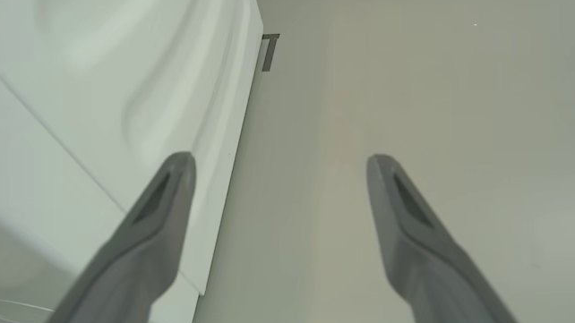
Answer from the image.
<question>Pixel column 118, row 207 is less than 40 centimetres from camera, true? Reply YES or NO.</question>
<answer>YES</answer>
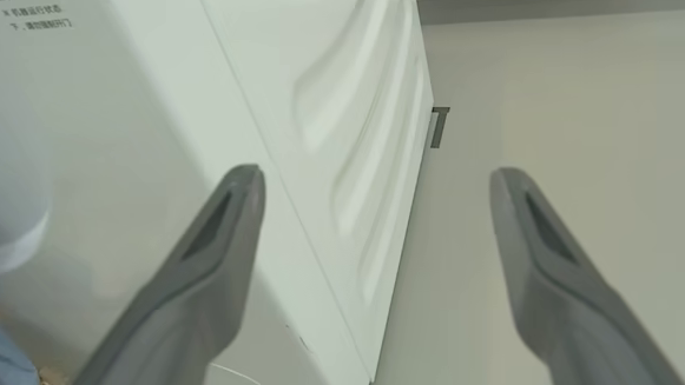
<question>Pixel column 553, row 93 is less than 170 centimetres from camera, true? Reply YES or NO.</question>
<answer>YES</answer>
